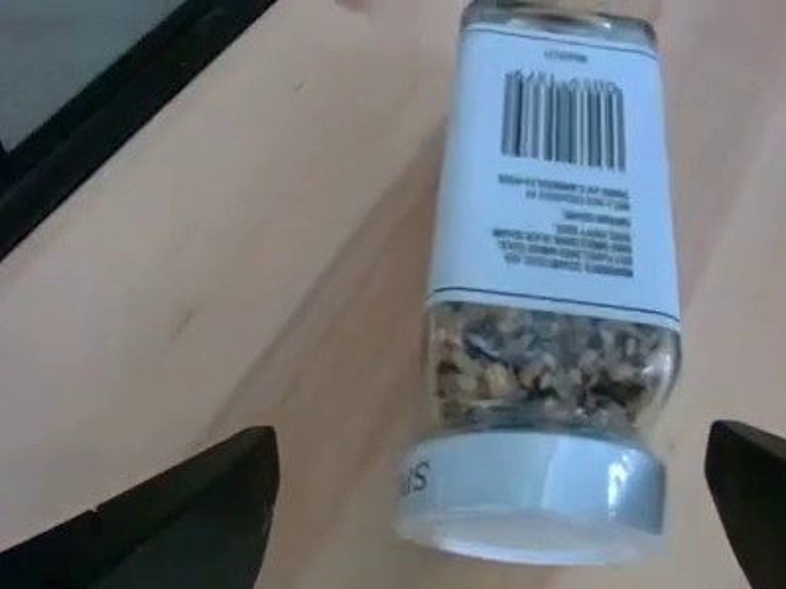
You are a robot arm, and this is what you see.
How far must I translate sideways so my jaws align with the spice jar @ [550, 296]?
Right by 0.2 in
